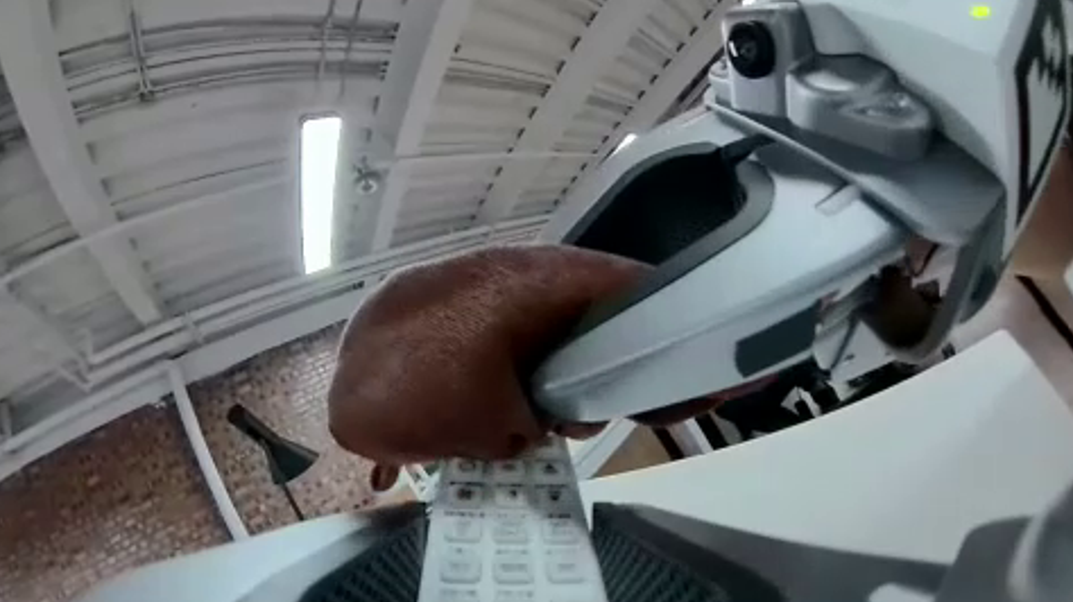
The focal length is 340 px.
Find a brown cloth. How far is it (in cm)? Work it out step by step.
Pixel: (447, 345)
Edge pixels: (466, 253), (515, 453)
Apparent size = √((515 − 466)² + (453 − 253)²) = 206 px
Real size ≈ 5.5 cm
Distance = focal length × real size ÷ apparent size = 340 × 5.5 ÷ 206 = 9.1 cm
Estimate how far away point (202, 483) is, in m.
1.979
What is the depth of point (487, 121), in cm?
267.4
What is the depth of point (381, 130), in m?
2.021
